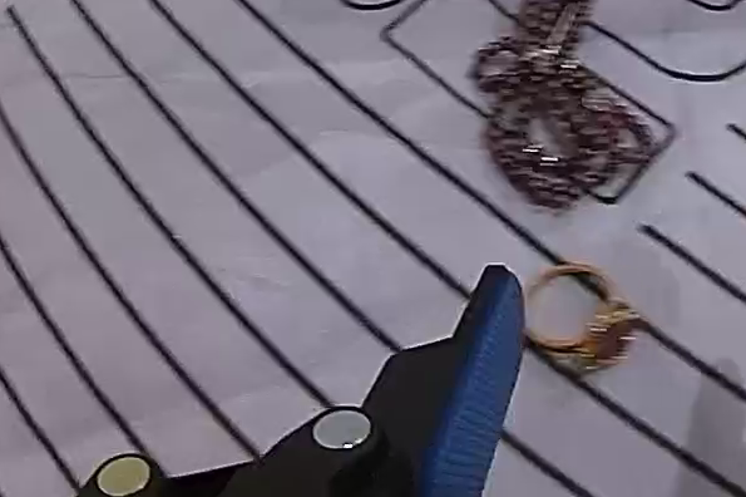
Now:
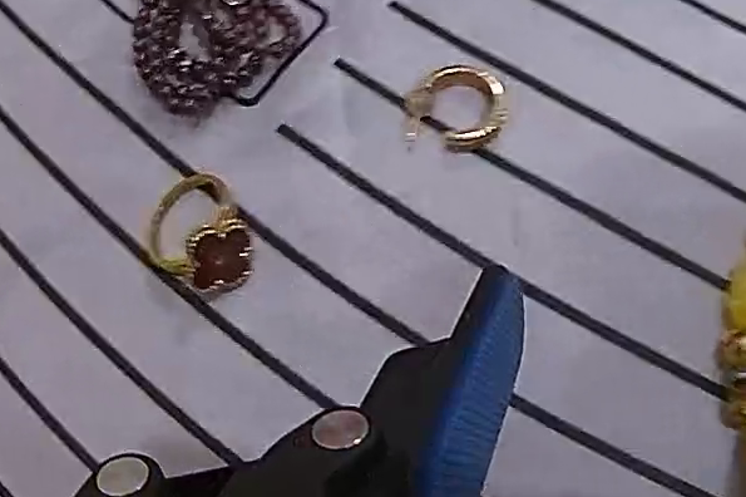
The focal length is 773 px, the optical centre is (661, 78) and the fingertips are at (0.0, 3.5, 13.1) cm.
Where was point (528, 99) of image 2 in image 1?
out of view
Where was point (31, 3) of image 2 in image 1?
[350, 68]
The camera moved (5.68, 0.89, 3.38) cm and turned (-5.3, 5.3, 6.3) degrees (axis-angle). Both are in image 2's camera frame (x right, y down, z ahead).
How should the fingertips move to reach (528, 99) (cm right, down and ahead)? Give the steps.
In image 1: out of view, so can't triangulate
Depth by eye ~ 15.0 cm
Right of the camera = (x - centre x) * depth / focal length = (528 - 661) * 15.0 / 773 = -2.6 cm
Down from the camera = (y - centre y) * depth / focal length = (99 - 78) * 15.0 / 773 = 0.4 cm
Offset = (right, down, depth) - fingertips = (-2.6, 0.4, 15.0) - (0.0, 3.5, 13.1) = (-2.6, -3.1, 1.9) cm
Would closing now pinch that exact spot? no
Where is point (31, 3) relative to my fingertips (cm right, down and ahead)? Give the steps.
In image 1: (350, 68)
Lens distortion: too large to triangulate
Depth by eye ~ 13.8 cm
Right of the camera ~ -15.0 cm
Down from the camera ~ -1.8 cm
Offset = (right, down, depth) - fingertips = (-15.0, -1.8, 13.8) - (0.0, 3.5, 13.1) = (-15.0, -5.3, 0.7) cm
Would closing now pinch that exact spot? no
